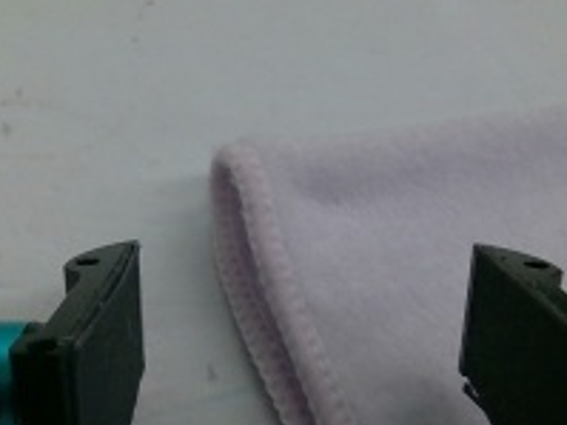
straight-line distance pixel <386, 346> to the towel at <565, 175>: 8.6 centimetres.
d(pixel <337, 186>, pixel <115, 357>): 8.6 centimetres.
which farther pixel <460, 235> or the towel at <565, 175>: The towel at <565, 175>.
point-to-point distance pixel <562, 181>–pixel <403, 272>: 6.5 centimetres.
